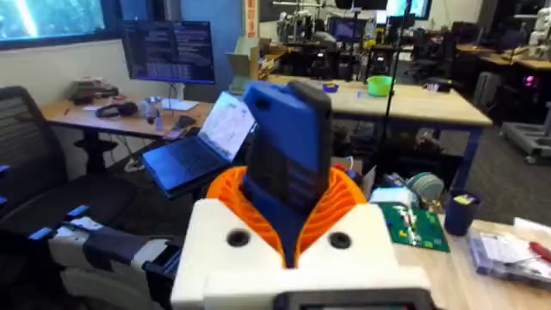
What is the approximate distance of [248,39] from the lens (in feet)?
8.657

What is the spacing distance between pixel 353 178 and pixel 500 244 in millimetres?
541

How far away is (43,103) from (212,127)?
1556 millimetres

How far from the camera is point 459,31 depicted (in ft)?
19.933

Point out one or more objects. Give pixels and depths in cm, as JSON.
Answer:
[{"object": "dark office chair", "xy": [21, 155], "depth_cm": 161.1}, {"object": "wooden desk", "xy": [121, 116], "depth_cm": 189.9}, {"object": "open laptop", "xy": [207, 142], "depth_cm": 126.3}, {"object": "monitor", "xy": [170, 50], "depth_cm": 196.2}]

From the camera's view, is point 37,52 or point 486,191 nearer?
point 37,52

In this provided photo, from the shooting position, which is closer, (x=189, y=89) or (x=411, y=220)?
(x=411, y=220)

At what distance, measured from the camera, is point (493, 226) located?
33.14 inches

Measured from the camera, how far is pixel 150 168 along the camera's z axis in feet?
3.671

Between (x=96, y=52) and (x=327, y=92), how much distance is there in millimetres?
1952

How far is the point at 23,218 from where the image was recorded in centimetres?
152.0

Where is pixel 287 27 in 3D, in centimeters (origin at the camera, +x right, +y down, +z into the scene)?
(13.5, -209.1, 536.5)

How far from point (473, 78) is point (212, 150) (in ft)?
19.619

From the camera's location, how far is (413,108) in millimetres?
2492

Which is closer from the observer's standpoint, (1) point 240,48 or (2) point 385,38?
(1) point 240,48

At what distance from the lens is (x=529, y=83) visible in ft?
15.460

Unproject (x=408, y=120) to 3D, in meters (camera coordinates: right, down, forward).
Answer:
(0.967, -0.222, 2.356)

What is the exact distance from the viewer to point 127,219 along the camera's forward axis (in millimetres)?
2296
